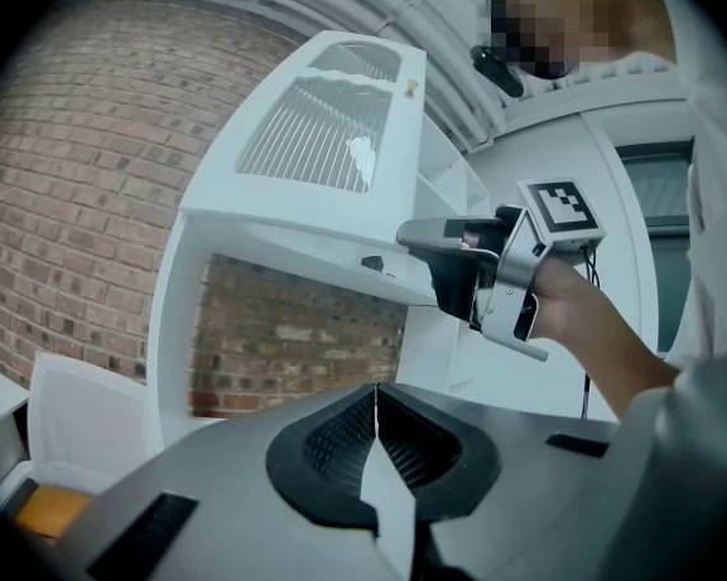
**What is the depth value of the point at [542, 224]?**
roughly 0.105 m

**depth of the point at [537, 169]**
roughly 0.848 m

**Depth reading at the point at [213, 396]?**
roughly 0.432 m

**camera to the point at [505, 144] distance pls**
roughly 1.042 m

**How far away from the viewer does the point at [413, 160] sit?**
roughly 0.219 m

